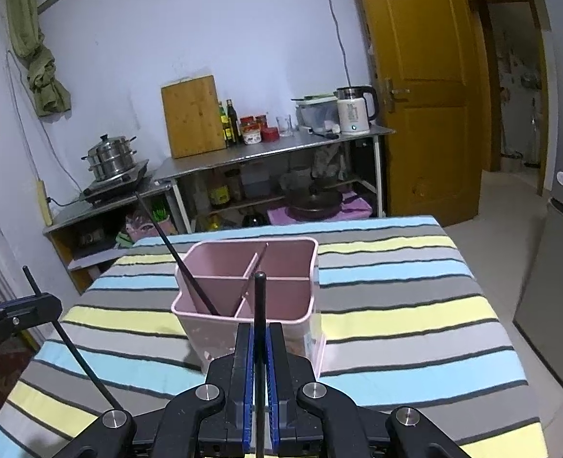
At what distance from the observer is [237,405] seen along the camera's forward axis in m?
0.070

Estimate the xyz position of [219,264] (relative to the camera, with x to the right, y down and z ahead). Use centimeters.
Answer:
(-7.4, 4.2, 35.3)

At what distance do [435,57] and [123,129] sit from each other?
1859 mm

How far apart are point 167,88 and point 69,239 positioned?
3.289 ft

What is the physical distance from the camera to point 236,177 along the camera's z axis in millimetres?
1669

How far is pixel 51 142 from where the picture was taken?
4.382ft

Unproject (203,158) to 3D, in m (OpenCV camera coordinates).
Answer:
(-0.384, -0.358, 1.451)

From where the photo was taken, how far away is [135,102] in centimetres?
148.0

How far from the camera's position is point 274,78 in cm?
159.2

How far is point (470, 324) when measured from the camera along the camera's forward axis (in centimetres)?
31.5

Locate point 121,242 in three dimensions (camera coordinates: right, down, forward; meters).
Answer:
(-0.797, 0.053, 1.351)

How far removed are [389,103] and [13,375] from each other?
262.5 cm

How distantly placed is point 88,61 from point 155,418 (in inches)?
76.76

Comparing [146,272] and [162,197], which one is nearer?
[146,272]

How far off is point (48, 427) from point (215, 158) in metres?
1.307

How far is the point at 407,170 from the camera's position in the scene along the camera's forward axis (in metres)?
1.607

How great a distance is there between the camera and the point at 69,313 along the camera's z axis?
473 millimetres

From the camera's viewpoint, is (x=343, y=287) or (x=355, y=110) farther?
(x=355, y=110)

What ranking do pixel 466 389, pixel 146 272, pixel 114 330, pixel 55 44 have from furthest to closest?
pixel 55 44 > pixel 146 272 > pixel 114 330 > pixel 466 389

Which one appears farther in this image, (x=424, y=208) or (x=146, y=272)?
(x=424, y=208)

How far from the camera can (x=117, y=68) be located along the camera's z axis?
136.5 cm

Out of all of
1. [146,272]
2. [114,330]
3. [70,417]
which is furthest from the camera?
[146,272]

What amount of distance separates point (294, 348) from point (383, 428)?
0.701ft
